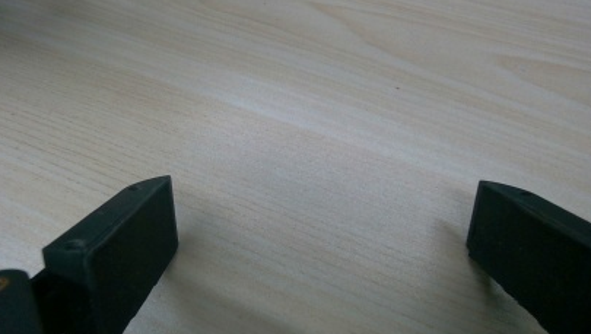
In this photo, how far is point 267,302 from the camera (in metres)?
0.088

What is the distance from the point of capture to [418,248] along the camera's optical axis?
0.315 ft

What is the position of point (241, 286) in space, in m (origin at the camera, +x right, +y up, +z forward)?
(-0.015, -0.034, 0.090)

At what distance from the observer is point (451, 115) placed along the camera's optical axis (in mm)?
121

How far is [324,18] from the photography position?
5.86 inches

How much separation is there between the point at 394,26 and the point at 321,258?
0.111 meters

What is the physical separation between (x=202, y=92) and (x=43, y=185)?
0.064 metres

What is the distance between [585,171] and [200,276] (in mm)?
133

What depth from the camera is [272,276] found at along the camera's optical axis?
0.301ft

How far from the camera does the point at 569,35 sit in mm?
144

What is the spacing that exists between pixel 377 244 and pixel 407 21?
10.8cm

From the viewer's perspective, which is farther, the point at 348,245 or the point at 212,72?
the point at 212,72

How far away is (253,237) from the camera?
9.7 centimetres

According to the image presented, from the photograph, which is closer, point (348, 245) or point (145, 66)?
point (348, 245)

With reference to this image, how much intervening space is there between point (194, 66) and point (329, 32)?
0.061 m

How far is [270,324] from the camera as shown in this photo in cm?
8.6

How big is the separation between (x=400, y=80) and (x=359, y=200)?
57 mm

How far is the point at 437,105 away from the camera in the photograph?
0.123m

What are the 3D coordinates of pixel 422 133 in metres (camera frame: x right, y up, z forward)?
(0.046, 0.012, 0.116)

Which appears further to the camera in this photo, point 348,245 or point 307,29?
point 307,29

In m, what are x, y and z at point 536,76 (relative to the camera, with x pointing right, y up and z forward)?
(0.099, 0.037, 0.131)
